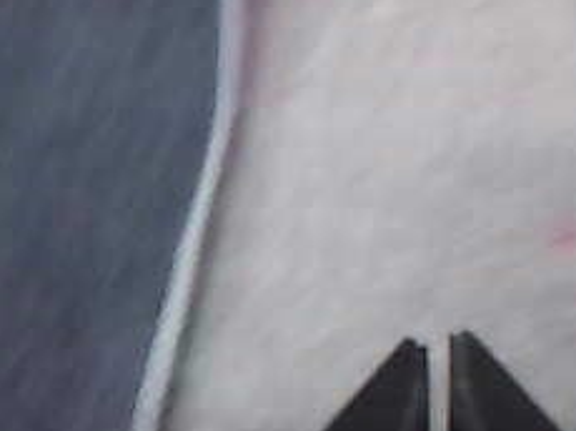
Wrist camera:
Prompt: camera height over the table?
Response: It's 272mm up.

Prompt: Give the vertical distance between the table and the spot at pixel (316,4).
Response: Its height is 0mm.

